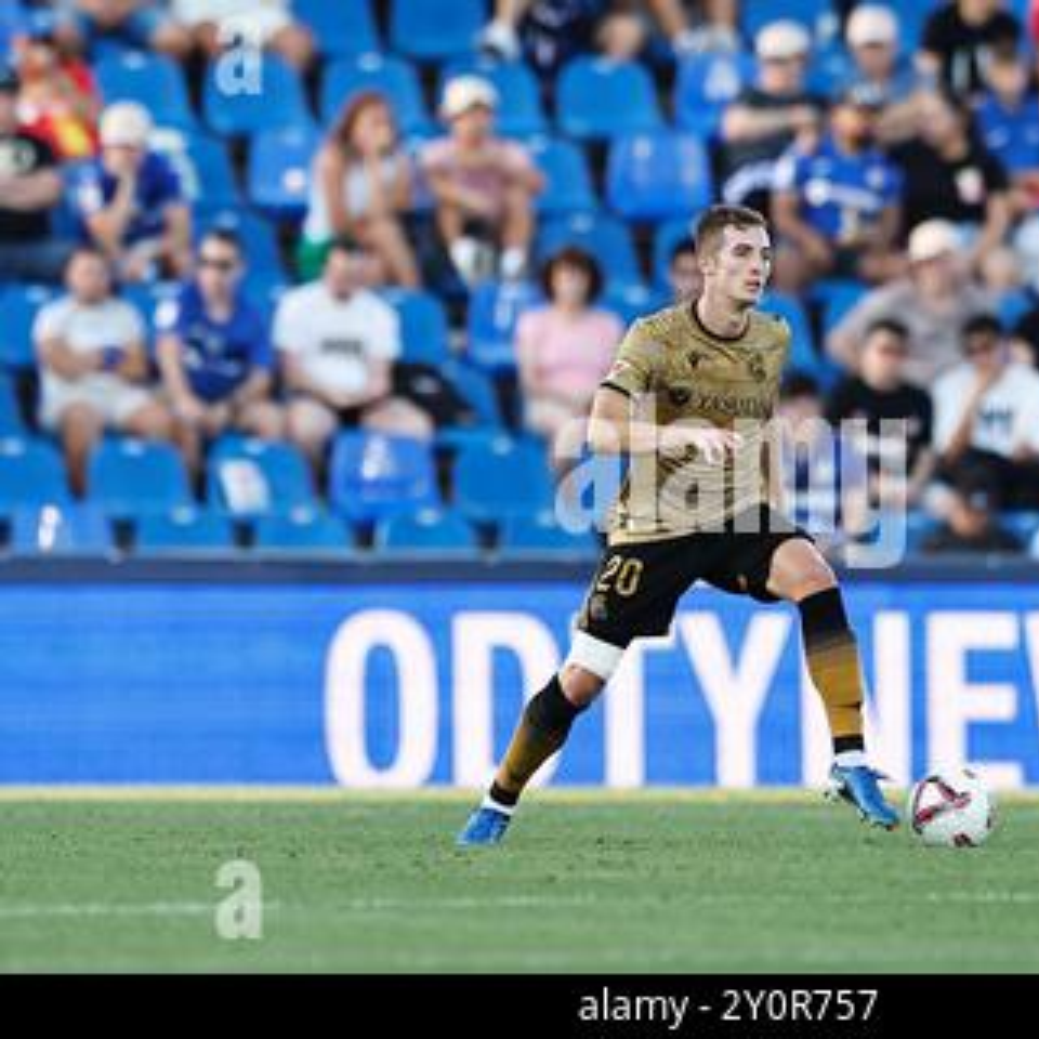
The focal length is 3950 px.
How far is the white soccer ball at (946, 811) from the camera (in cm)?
1343.8
